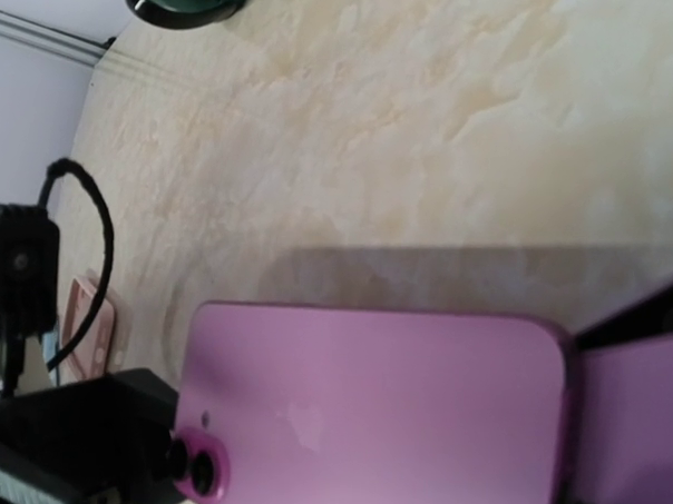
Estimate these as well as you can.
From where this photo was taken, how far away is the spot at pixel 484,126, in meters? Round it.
0.16 m
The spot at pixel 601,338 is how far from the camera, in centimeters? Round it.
11 cm
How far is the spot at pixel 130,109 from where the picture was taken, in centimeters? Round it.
54 cm
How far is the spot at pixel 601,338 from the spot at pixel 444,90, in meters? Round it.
0.10 m
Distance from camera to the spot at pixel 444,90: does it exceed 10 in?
nope
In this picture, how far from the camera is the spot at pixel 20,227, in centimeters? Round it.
21 cm
